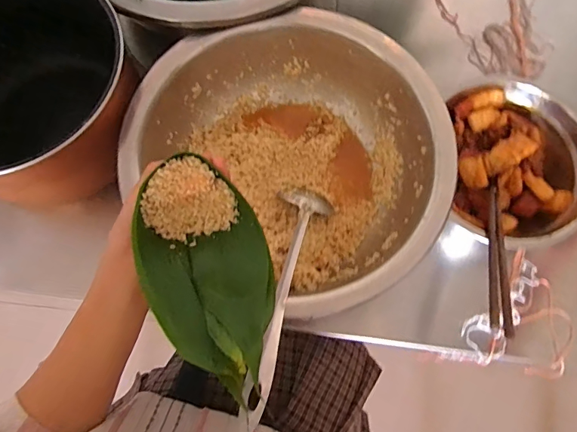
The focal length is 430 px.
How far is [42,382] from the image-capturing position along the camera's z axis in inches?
12.73

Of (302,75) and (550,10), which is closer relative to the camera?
(302,75)

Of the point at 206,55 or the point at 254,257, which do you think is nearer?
the point at 254,257

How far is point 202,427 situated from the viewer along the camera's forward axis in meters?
0.360

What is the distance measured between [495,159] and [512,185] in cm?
4.2

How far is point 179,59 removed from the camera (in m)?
0.449

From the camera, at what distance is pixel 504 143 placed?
47.5 cm

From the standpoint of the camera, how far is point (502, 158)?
471 mm

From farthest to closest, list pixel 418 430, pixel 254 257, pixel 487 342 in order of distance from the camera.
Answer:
pixel 418 430 > pixel 487 342 > pixel 254 257

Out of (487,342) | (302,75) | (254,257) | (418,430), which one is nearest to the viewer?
(254,257)

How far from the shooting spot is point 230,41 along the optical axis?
47.2 centimetres

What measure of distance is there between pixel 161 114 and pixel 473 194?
1.193ft

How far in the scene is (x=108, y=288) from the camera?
32.1 cm

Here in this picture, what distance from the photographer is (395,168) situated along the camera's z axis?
48.7 cm

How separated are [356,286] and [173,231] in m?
0.169

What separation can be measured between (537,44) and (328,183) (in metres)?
0.349

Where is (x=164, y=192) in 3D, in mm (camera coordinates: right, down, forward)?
(-95, -18, 326)

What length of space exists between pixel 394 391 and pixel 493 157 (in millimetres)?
780

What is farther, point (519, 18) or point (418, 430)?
point (418, 430)

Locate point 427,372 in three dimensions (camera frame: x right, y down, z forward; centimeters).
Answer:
(33.7, 38.0, 103.6)

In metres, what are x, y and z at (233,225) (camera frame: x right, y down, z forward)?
(-0.044, 0.008, 0.342)

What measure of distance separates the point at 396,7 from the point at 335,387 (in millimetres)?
520

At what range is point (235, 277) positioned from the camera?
300mm
